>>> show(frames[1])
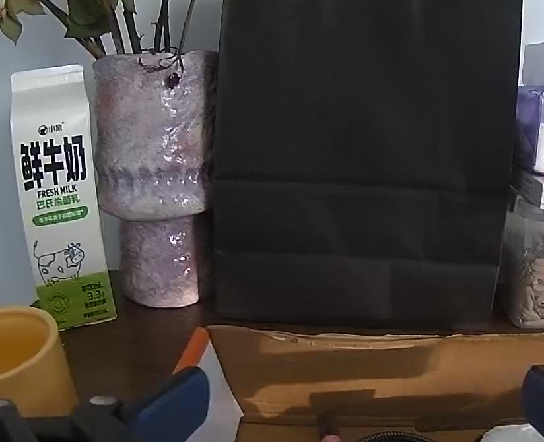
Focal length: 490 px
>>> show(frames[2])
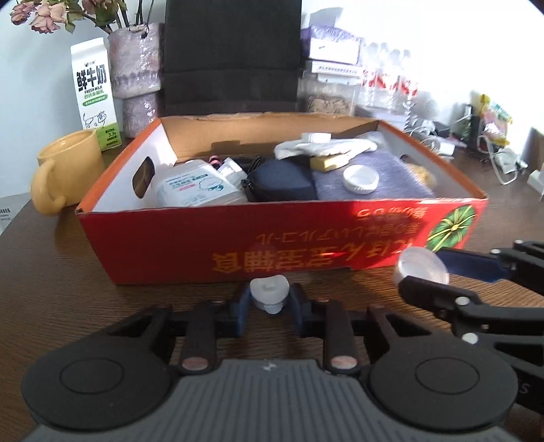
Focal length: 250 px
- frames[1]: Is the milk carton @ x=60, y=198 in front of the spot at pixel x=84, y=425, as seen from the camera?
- No.
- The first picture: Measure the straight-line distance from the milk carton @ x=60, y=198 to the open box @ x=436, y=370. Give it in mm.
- 327mm.
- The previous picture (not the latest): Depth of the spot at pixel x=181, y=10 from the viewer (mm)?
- 476mm.
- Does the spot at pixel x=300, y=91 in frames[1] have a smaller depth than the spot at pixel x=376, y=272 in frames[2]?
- No.
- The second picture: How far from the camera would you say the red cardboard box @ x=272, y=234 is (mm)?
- 153mm.
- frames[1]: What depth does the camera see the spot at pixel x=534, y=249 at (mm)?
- 384mm.
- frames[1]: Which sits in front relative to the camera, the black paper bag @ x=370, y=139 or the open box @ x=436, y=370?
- The open box.
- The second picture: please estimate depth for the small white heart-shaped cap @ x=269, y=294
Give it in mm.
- 152mm.
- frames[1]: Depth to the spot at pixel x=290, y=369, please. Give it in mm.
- 289mm.
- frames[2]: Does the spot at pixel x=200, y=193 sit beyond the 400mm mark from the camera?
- No.
